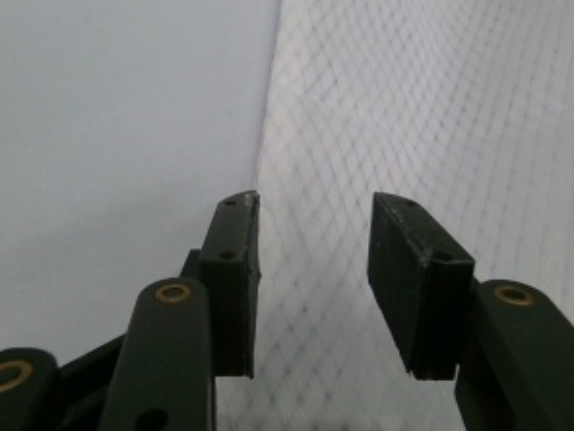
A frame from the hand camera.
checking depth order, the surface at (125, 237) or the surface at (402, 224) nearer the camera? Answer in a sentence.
I'd say the surface at (402, 224).
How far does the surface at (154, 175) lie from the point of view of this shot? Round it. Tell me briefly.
Roughly 12 centimeters from the viewpoint.
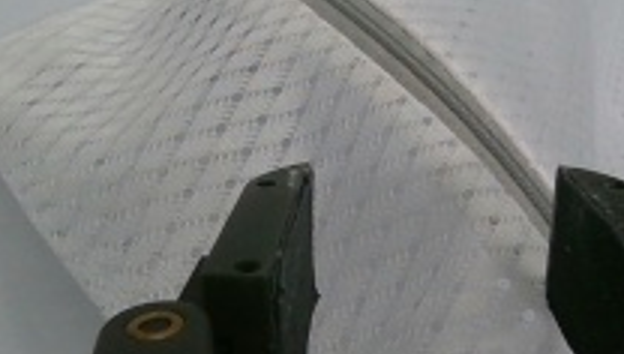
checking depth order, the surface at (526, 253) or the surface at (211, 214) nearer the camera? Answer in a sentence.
I'd say the surface at (526, 253).
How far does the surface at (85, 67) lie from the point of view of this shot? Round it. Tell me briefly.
Roughly 17 centimeters from the viewpoint.
